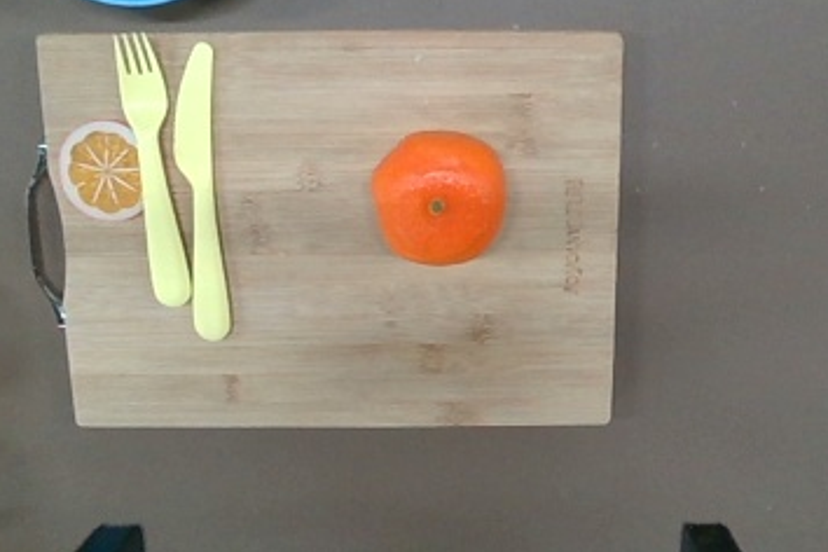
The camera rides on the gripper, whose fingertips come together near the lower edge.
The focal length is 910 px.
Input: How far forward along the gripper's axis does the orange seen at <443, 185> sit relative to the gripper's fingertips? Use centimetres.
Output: 31
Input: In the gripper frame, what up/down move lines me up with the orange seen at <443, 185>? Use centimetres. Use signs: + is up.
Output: 4
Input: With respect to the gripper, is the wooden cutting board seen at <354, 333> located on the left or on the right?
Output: left
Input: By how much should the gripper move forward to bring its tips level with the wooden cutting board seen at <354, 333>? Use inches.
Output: 15
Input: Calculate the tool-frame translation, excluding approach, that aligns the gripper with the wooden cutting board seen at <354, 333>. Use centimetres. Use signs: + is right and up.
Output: -6, -5
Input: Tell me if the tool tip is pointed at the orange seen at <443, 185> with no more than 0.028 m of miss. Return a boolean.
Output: false
